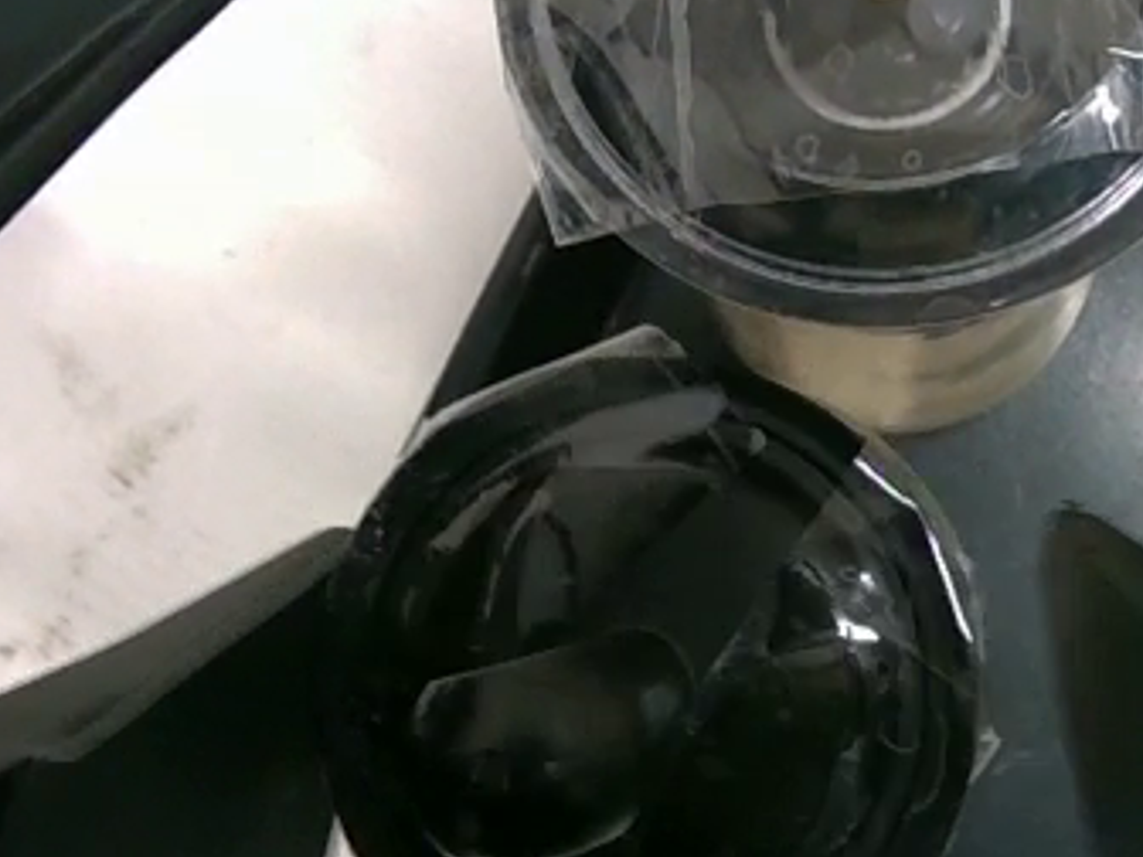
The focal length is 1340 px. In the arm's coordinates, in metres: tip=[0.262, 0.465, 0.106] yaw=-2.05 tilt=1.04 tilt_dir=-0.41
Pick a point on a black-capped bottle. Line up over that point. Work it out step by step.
Black-capped bottle: at (644, 726)
Where the gripper would land: (709, 552)
Gap right in the image ≈ -0.002 m
Gap up in the image ≈ -0.017 m
Image right, in the arm's axes = (cos(yaw), sin(yaw)) = (cos(-2.05), sin(-2.05)) = (-0.461, -0.887)
Image up, in the arm's axes = (-sin(yaw), cos(yaw)) = (0.887, -0.461)
Move = gap right × image right + gap up × image up = -0.002 × (-0.461, -0.887) + (-0.017) × (0.887, -0.461) = (-0.014, 0.010) m
Target = tip + move = (0.262, 0.465) + (-0.014, 0.010) = (0.248, 0.475) m
Distance to move = √((-0.014)² + 0.010²) = 0.017 m
Lined up before the move (within 0.02 m)? 0.017 < 0.02, so yes
